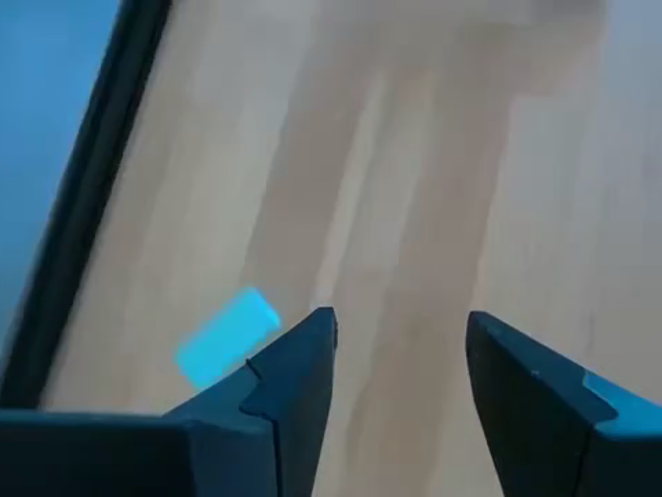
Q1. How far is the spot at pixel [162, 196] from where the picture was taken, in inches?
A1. About 12.1 in.

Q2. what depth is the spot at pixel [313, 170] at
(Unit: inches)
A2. That's 11.7 in.

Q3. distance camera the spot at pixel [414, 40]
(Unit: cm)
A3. Close to 30.4 cm.

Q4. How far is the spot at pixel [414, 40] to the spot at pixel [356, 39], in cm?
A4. Roughly 4.0 cm.

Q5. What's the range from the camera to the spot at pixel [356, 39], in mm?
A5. I'd estimate 309 mm.

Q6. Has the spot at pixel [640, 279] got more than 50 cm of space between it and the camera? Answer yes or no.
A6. no

